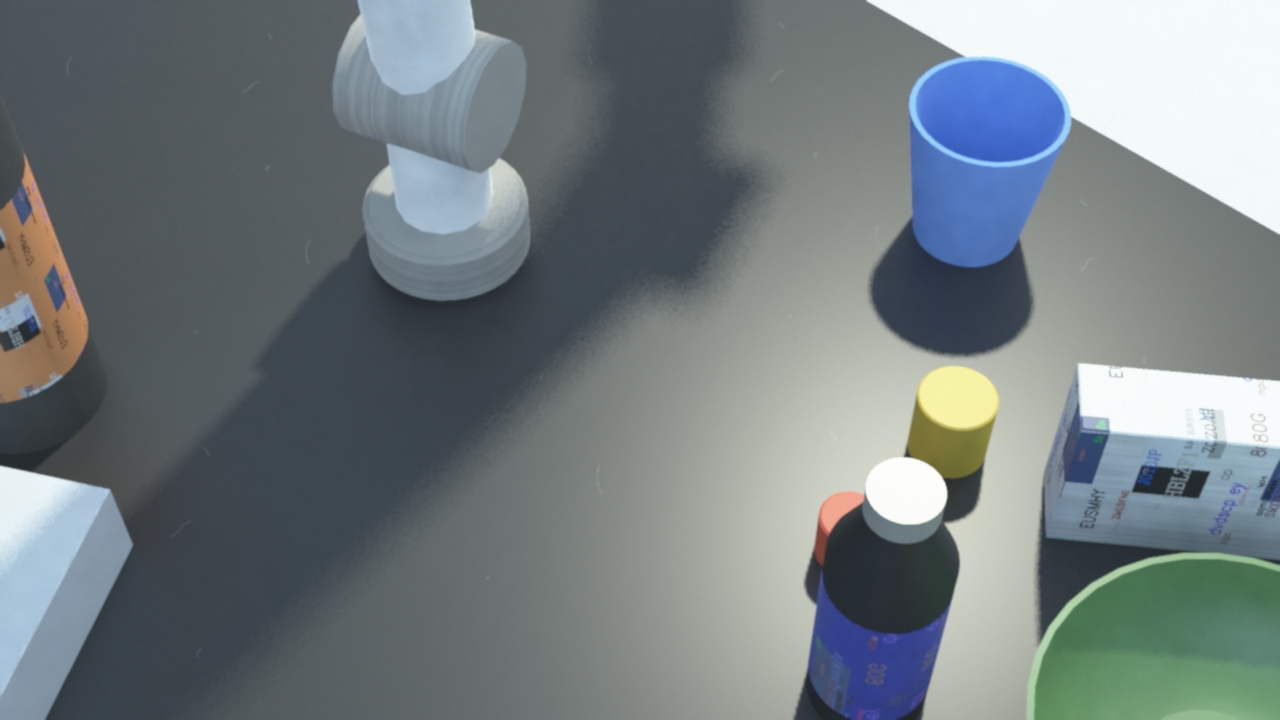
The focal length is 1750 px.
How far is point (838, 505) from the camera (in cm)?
79.2
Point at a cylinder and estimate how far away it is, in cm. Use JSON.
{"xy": [953, 421], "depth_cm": 80.8}
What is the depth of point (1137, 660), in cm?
76.1
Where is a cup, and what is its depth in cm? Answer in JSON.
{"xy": [987, 128], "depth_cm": 92.3}
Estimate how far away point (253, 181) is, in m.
0.96
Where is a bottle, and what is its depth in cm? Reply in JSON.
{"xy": [883, 598], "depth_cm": 66.8}
